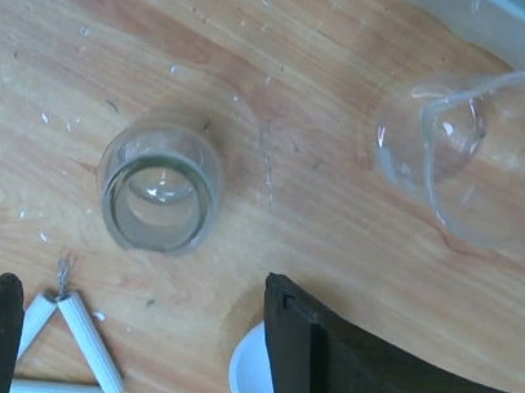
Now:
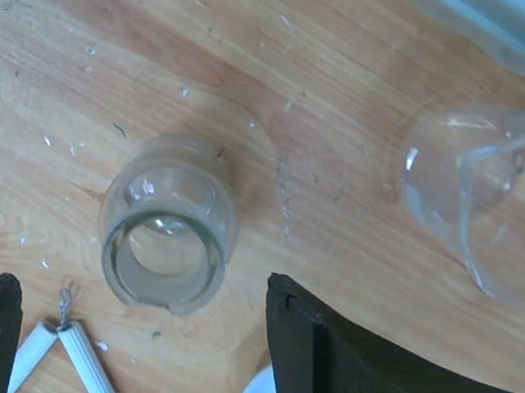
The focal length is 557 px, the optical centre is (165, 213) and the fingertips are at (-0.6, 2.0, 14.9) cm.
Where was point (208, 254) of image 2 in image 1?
[199, 202]
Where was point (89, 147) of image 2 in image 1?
[84, 122]
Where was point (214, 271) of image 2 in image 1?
[205, 217]
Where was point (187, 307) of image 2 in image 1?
[180, 251]
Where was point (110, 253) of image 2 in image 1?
[109, 199]
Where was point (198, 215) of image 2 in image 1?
[190, 164]
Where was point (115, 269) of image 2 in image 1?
[114, 215]
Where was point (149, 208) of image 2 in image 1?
[146, 156]
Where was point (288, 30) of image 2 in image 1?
[266, 9]
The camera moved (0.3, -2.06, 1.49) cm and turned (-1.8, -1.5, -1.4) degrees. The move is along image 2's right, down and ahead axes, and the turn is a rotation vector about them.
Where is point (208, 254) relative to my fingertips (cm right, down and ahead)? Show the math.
Same point in image 1: (199, 202)
Lens distortion: small
Without the rotation = (199, 202) rotated by (1.8, 1.5, 1.4) degrees = (214, 185)
Parallax in y = 185 - 254 = -69 px
Pixels from centre = 185 - 213 = -28 px
Depth = (focal length * move down - pixels from centre * move ahead) / parallax = (557 * (-2.06) - (-28) * 1.49) / (-69) = (-1147.42 - (-41.72)) / (-69) = -1105.7 / (-69) = 16.0 cm
Right of the camera = (x - centre x) * depth / focal length = (208 - 165) * 16.0 / 557 = 1.2 cm
Down from the camera = (y - centre y) * depth / focal length = (254 - 213) * 16.0 / 557 = 1.2 cm
Offset = (right, down, depth) - fingertips = (1.2, 1.2, 16.0) - (-0.6, 2.0, 14.9) = (1.8, -0.8, 1.1) cm
Between the fingers? maybe
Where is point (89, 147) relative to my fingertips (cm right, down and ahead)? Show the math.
Same point in image 1: (84, 122)
Lens distortion: small
Without the rotation = (84, 122) rotated by (1.8, 1.5, 1.4) degrees = (101, 102)
Parallax in y = 102 - 147 = -45 px
Pixels from centre = 102 - 213 = -111 px
Depth = (focal length * move down - pixels from centre * move ahead) / parallax = (557 * (-2.06) - (-111) * 1.49) / (-45) = (-1147.42 - (-165.39)) / (-45) = -982.03 / (-45) = 21.8 cm
Right of the camera = (x - centre x) * depth / focal length = (89 - 165) * 21.8 / 557 = -3.0 cm
Down from the camera = (y - centre y) * depth / focal length = (147 - 213) * 21.8 / 557 = -2.6 cm
Offset = (right, down, depth) - fingertips = (-3.0, -2.6, 21.8) - (-0.6, 2.0, 14.9) = (-2.4, -4.6, 6.9) cm
Between the fingers? no
